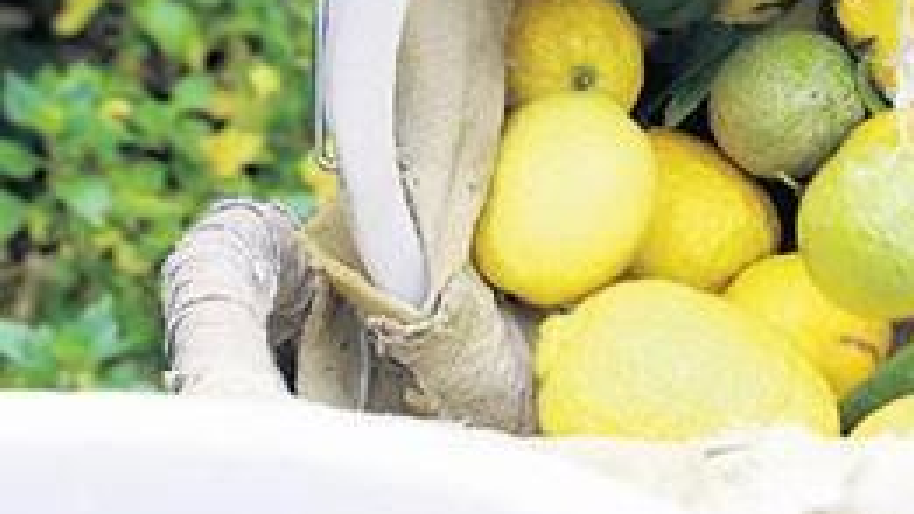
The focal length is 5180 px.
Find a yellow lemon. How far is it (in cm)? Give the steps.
Position in the image: (670, 368)
Endpoints: (537, 354), (824, 382)
Apparent size = sqrt((824 - 537)^2 + (382 - 354)^2) = 288 px
Physical size: about 8.6 cm
Distance = focal length * physical size / apparent size = 5180 * 8.6 / 288 = 154.7 cm
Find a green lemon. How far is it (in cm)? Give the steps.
Position in the image: (786, 103)
Endpoints: (733, 159), (838, 43)
Apparent size = sqrt((838 - 733)^2 + (159 - 43)^2) = 156 px
Physical size: about 4.9 cm
Distance = focal length * physical size / apparent size = 5180 * 4.9 / 156 = 162.7 cm
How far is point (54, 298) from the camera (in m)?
2.209
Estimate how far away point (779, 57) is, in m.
1.635
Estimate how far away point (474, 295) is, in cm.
155.8
